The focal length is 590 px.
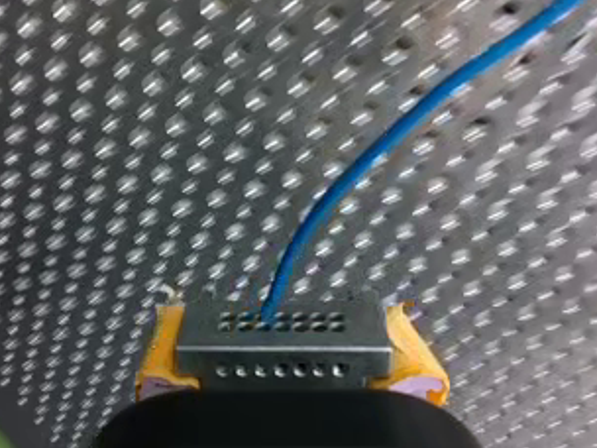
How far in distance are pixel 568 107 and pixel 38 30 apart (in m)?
0.216

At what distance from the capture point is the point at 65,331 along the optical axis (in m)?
0.351

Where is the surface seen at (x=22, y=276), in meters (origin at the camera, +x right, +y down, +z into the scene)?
(-0.158, 0.030, 0.331)

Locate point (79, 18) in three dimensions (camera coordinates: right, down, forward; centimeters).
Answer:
(-9.0, -8.4, 24.3)

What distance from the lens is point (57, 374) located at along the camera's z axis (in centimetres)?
37.5

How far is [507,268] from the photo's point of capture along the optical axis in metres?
0.276

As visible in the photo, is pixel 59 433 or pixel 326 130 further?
pixel 59 433

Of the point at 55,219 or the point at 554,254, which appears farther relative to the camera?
the point at 55,219

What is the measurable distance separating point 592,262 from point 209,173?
175mm

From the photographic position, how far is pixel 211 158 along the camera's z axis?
0.269 meters

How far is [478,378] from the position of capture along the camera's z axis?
31.7 cm

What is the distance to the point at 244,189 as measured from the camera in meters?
0.276

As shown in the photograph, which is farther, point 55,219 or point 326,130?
point 55,219

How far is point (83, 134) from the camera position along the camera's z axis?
10.76 inches

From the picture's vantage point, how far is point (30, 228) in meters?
0.311

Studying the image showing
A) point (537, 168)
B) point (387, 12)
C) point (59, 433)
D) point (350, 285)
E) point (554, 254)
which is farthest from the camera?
point (59, 433)

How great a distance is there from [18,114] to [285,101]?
12.7 cm

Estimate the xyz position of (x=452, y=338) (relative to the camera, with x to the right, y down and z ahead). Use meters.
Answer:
(0.079, 0.059, 0.305)

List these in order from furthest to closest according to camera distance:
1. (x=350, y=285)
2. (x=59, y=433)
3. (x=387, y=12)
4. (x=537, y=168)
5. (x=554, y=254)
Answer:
(x=59, y=433) > (x=350, y=285) > (x=554, y=254) > (x=537, y=168) > (x=387, y=12)

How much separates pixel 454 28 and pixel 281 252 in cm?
12.4

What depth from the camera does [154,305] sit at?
327 mm

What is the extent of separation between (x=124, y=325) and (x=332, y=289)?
0.128 metres

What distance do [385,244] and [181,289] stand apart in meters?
0.114
